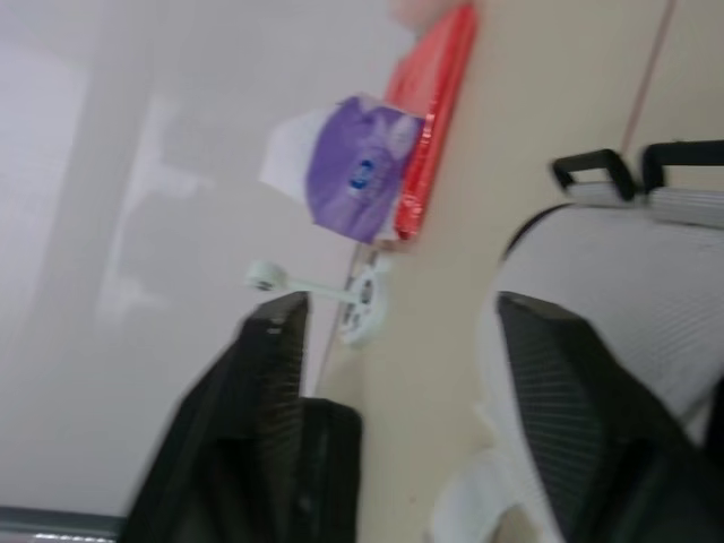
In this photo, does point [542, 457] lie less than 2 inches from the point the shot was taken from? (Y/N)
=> N
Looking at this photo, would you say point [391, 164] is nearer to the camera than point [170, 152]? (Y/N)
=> Y
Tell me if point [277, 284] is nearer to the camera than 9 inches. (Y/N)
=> N
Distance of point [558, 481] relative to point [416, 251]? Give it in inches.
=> 11.8 inches
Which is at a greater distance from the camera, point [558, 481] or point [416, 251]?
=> point [416, 251]
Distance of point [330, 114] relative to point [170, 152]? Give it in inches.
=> 10.4 inches
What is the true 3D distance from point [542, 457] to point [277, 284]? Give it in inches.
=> 15.6 inches
